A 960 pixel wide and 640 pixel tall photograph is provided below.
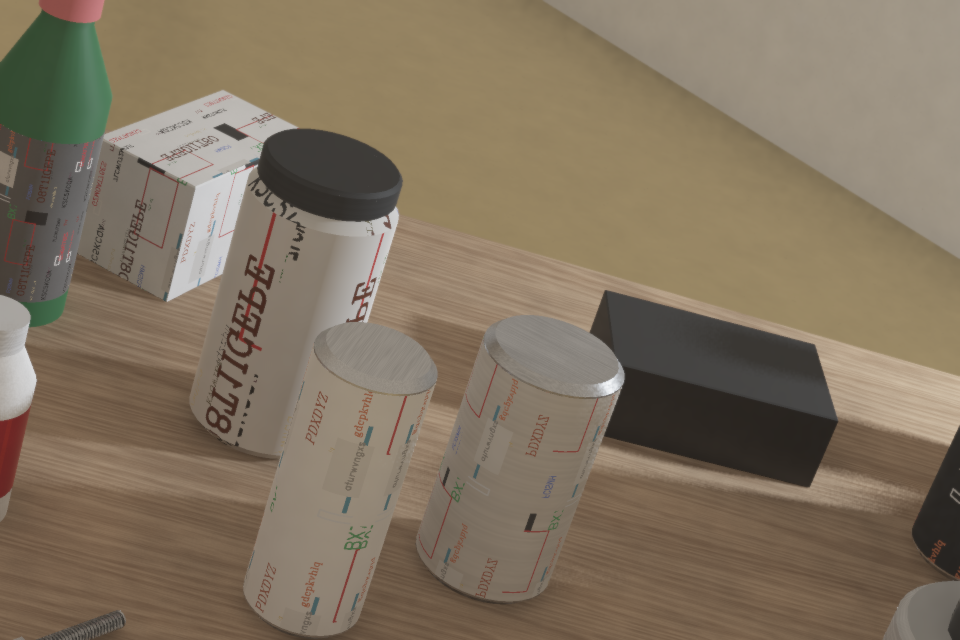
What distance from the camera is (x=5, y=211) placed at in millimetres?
1050

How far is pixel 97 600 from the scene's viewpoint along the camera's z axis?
0.908 m

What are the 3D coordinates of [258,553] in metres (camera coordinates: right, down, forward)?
(-0.095, 0.100, 0.921)

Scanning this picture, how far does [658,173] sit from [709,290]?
1.367 ft

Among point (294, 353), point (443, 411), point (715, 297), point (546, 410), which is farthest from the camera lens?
point (715, 297)

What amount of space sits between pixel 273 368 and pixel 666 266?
7.791 feet

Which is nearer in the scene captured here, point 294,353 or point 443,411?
point 294,353

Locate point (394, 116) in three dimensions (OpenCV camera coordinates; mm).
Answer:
(-142, -338, 3560)

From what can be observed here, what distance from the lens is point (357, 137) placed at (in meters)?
3.440

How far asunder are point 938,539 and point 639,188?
8.174 feet

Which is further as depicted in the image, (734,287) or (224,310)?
(734,287)

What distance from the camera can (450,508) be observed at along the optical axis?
38.39 inches

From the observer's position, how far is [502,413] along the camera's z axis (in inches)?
37.16

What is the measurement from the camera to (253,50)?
3.633 meters

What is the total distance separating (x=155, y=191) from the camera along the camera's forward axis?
3.698ft

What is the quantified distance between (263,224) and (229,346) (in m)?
0.067

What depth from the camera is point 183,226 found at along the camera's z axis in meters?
1.126
